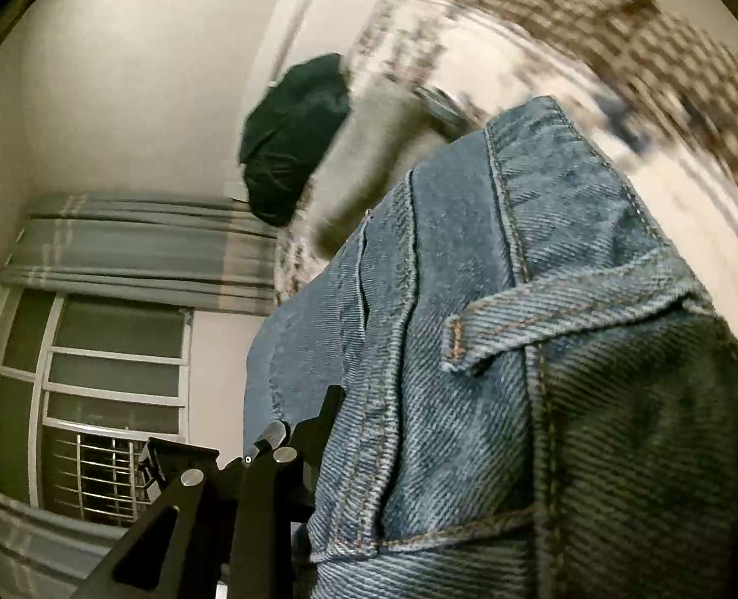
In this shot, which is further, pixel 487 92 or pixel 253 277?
pixel 253 277

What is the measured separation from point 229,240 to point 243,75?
4.593 ft

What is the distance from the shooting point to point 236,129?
221.0cm

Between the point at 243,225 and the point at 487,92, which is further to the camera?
the point at 243,225

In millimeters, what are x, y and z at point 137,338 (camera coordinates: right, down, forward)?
(-1741, 256, 1853)

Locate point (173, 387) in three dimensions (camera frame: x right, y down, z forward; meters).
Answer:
(-1.450, 0.619, 1.908)

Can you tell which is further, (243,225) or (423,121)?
(243,225)

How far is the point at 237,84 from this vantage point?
1.905 metres

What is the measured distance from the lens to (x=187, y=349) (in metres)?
2.034

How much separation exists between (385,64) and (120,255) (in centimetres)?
220.0

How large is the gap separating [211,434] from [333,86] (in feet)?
7.872

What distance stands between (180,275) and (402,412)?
2482mm

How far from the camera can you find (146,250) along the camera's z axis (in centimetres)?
195.3

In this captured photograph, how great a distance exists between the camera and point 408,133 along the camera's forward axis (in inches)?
20.69

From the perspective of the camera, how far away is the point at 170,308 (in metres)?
2.059

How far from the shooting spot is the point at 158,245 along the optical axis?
6.648 ft

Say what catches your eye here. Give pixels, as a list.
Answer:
- barred window (103, 377)
- pants (481, 357)
- grey folded blanket (380, 141)

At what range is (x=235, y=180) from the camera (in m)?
2.542
